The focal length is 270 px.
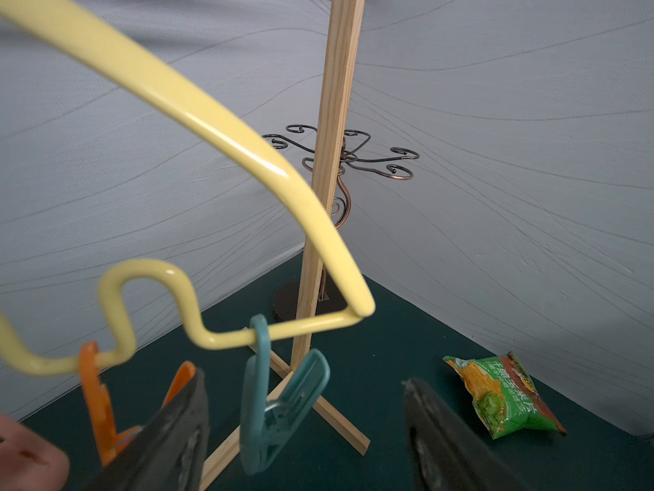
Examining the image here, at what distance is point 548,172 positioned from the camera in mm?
463

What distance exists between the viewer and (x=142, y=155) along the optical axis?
371 mm

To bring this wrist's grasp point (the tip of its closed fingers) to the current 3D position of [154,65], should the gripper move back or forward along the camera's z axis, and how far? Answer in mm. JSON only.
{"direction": "back", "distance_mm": 42}

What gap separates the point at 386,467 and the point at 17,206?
1.833 ft

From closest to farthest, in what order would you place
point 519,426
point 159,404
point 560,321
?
point 159,404
point 519,426
point 560,321

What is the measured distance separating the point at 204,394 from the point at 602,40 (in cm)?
57.4

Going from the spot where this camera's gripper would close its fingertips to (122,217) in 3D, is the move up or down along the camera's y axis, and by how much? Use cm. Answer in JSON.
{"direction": "up", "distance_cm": 8.6}

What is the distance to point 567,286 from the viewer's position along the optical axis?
1.660ft

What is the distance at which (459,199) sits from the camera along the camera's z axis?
1.838 feet

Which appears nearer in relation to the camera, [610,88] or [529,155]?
[610,88]

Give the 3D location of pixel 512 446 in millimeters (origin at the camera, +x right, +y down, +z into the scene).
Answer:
(276, 282, 443)

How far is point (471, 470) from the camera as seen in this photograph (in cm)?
6.6

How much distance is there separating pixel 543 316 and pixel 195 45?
0.72 m

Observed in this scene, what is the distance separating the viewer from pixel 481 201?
21.12 inches

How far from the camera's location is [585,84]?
1.319 ft

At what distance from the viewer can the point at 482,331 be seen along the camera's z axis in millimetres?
631

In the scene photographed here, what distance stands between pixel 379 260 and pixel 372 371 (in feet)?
0.96

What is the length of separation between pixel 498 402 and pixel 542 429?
7.8 centimetres

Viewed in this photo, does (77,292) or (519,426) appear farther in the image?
(519,426)

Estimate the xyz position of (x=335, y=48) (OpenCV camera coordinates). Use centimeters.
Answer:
(0.6, -15.3, 22.4)

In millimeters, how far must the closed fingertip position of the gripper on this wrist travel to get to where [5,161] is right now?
401

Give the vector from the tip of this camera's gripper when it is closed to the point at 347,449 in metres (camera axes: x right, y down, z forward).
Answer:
(0.035, 0.226, 0.309)

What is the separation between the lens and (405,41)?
20.30 inches

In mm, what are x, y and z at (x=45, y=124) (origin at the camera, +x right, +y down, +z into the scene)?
(-313, -126, 279)

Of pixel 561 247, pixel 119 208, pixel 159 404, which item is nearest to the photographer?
pixel 119 208

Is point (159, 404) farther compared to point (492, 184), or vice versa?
point (492, 184)

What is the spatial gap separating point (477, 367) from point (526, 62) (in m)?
0.46
